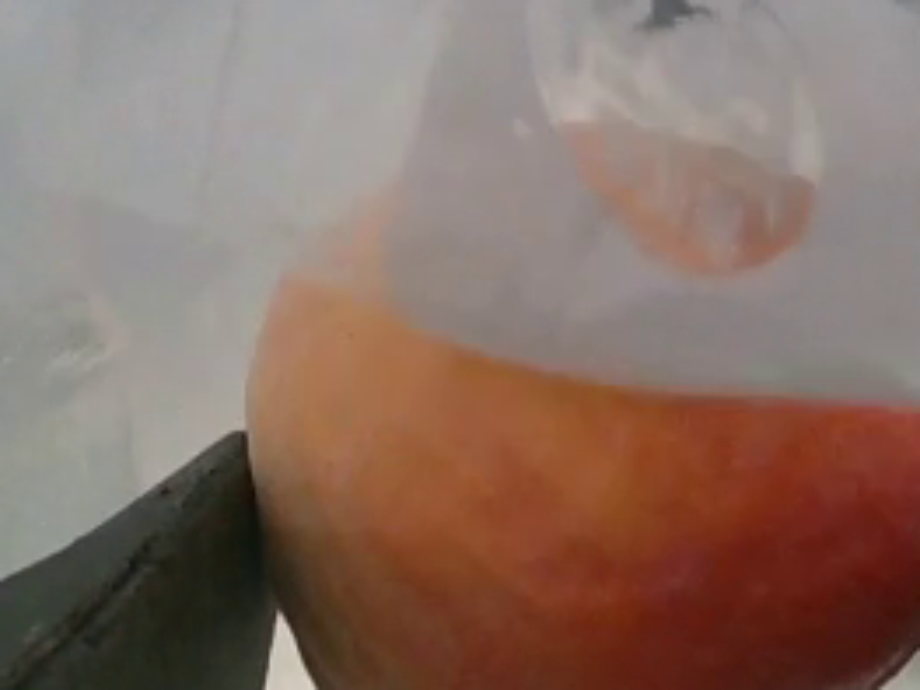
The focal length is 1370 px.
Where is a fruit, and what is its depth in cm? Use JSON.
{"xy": [599, 614], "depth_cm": 10.4}
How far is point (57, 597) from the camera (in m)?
0.10
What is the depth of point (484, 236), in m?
0.11
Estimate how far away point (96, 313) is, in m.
0.19
